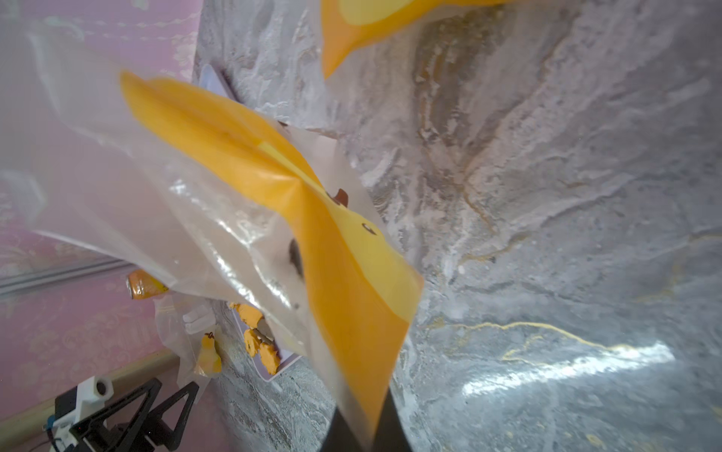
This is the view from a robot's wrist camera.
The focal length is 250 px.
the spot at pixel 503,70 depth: 13.6 cm
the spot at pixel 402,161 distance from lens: 18.5 cm
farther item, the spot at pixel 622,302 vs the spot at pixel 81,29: The spot at pixel 81,29
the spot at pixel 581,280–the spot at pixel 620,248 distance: 2.1 cm
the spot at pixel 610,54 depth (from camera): 10.9 cm
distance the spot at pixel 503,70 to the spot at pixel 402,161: 7.6 cm
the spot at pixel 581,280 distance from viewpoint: 12.8 cm
